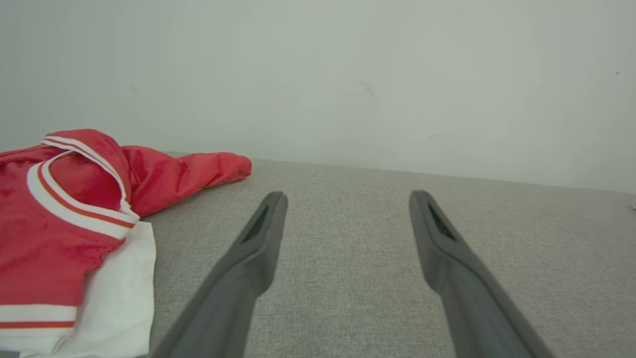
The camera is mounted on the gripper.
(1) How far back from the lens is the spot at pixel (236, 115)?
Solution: 56.1 cm
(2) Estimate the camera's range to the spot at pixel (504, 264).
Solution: 26.8 cm
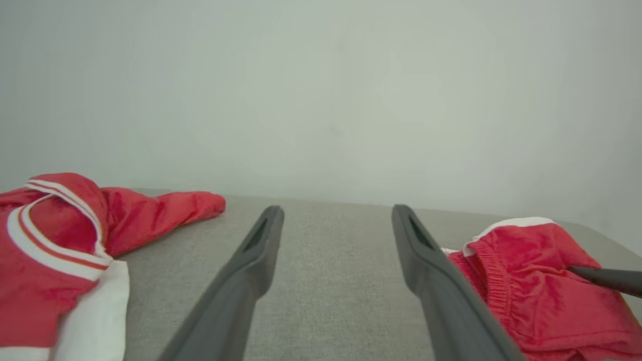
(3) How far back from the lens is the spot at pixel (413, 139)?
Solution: 60.7 cm
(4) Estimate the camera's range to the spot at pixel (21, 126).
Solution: 47.9 cm
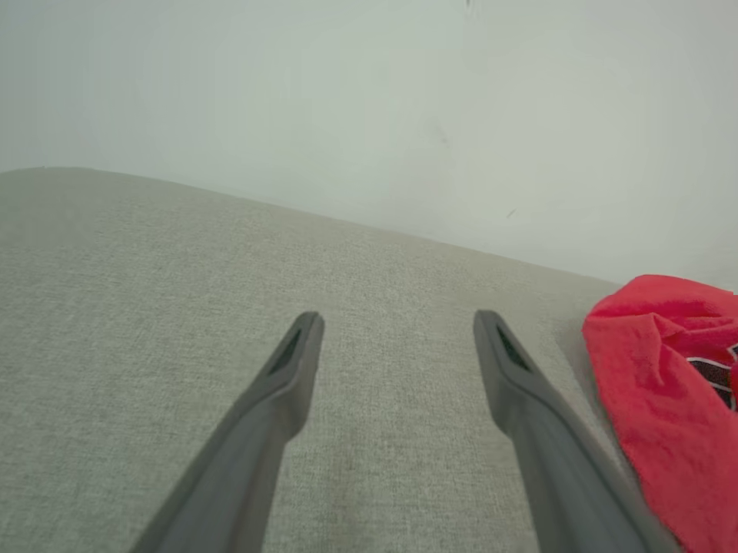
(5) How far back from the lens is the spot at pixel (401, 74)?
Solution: 47.3 cm
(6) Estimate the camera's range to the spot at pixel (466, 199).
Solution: 57.0 cm
